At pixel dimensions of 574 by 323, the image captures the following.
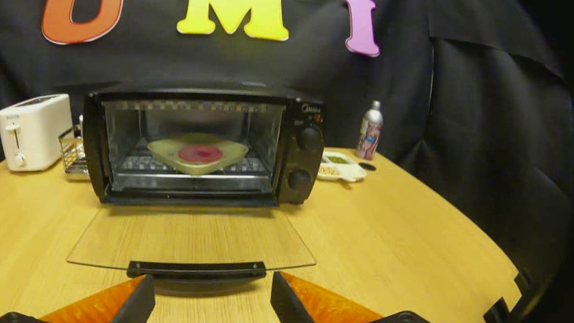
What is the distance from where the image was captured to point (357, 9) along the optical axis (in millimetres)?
724

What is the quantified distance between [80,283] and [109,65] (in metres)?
0.65

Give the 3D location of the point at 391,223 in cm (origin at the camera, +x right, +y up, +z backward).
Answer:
(19.5, -11.8, -41.2)

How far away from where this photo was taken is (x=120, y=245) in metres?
0.24

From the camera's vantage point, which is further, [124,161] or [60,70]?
[60,70]

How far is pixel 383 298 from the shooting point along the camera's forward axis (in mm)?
247

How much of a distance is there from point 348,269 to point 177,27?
74.8 centimetres

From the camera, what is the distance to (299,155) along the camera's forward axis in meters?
0.36

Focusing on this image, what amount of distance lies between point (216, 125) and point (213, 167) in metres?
0.19

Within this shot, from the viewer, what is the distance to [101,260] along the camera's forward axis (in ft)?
0.67

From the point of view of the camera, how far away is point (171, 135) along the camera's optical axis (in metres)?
0.45

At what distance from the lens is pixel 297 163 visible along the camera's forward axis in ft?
1.18

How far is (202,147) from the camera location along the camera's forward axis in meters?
0.41

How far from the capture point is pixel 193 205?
0.34m

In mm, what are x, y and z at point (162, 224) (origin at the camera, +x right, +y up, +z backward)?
(-165, -99, -298)

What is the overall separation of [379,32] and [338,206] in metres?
0.77

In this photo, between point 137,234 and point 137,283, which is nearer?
point 137,283

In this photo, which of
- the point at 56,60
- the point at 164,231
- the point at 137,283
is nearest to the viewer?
the point at 137,283

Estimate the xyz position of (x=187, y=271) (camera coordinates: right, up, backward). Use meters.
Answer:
(-0.083, -0.112, -0.189)

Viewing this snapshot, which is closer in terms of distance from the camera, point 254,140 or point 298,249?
point 298,249

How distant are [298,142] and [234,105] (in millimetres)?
104

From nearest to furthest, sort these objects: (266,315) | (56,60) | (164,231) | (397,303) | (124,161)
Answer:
1. (266,315)
2. (397,303)
3. (164,231)
4. (124,161)
5. (56,60)

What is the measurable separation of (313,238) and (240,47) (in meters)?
0.61
